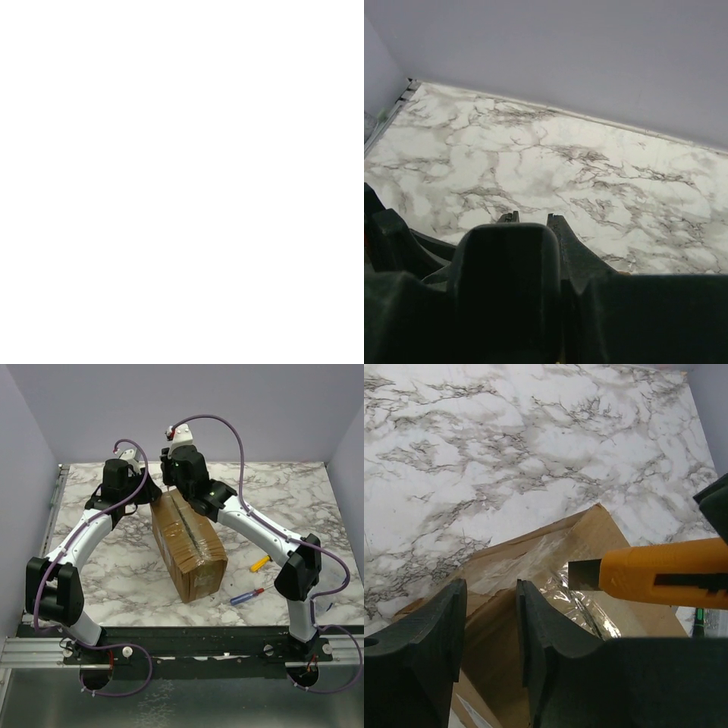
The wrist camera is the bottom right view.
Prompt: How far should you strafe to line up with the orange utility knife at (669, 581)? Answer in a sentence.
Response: Taken left-right from the claw, the orange utility knife at (669, 581) is located 64 millimeters to the right.

